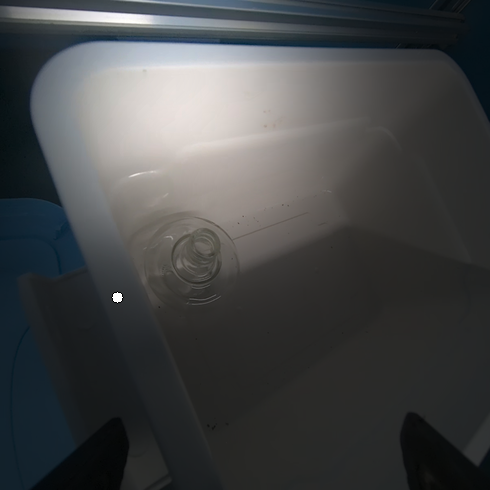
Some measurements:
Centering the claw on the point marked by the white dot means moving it 4.5 centimeters to the left and 4.0 centimeters up.
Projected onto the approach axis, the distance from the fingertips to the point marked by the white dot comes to 1.5 centimeters.
